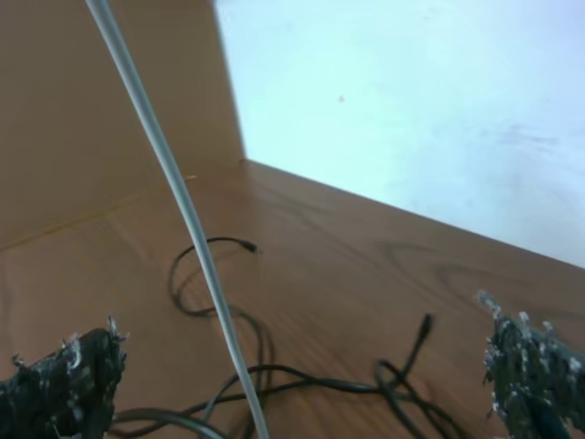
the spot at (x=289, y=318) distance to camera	0.44 m
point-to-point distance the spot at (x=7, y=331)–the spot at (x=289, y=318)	0.36 m
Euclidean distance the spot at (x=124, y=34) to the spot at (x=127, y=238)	0.38 m
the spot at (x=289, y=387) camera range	0.36 m
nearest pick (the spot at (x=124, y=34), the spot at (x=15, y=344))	the spot at (x=15, y=344)
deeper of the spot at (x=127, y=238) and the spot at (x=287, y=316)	the spot at (x=127, y=238)
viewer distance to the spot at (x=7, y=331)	0.50 m
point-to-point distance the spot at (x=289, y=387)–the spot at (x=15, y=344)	0.35 m
